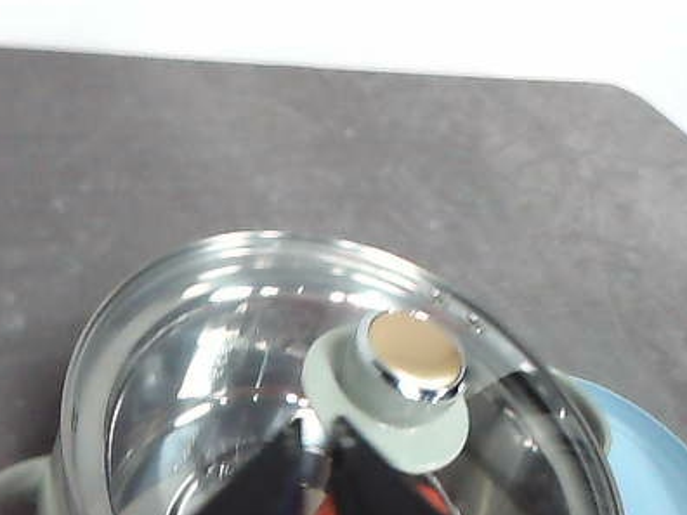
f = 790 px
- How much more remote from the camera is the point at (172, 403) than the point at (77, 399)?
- around 69 mm
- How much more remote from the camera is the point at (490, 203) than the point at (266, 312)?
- around 390 mm
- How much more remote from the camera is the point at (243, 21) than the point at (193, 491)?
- around 457 mm
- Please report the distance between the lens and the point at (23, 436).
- around 428 mm
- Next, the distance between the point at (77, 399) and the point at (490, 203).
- around 563 mm
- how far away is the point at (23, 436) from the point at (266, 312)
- around 157 mm
